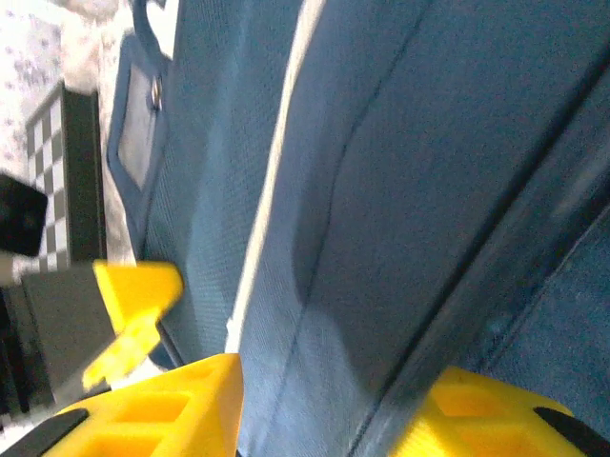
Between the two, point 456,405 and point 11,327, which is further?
point 11,327

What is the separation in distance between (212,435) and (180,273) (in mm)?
122

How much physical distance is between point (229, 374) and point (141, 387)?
1.8 cm

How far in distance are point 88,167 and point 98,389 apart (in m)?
0.419

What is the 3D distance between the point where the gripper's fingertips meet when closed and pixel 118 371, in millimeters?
107

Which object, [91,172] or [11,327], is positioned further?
[91,172]

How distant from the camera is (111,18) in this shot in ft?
1.592

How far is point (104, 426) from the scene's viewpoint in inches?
2.36

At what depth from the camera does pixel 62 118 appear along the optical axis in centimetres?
48.3

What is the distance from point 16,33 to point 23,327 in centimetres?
68.3

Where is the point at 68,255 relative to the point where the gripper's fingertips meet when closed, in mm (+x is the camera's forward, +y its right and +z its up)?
(371, -302, 1)

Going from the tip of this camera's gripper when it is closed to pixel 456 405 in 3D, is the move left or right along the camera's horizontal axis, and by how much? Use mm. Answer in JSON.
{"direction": "right", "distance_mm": 28}

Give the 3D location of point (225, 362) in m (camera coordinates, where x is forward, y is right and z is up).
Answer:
(0.084, -0.018, -0.030)

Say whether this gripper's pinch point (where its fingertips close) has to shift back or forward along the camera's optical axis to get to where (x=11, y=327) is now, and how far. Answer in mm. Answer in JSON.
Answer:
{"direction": "forward", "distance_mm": 64}

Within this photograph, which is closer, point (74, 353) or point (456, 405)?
point (456, 405)

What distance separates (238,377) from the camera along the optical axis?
90mm

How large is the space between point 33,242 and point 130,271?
55 millimetres

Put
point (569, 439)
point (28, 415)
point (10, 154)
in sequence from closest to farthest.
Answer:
1. point (569, 439)
2. point (28, 415)
3. point (10, 154)

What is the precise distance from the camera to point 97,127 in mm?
504

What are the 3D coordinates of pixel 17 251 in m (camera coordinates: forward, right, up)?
(0.174, -0.136, -0.011)

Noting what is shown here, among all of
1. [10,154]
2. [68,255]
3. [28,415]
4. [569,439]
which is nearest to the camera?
[569,439]

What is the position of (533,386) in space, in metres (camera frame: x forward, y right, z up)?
(0.088, 0.054, -0.038)

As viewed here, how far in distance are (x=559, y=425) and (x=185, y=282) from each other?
0.155 m

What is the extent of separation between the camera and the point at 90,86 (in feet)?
1.735

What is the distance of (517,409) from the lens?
0.062 metres

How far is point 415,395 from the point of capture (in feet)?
0.223

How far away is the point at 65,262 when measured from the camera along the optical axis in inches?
18.52
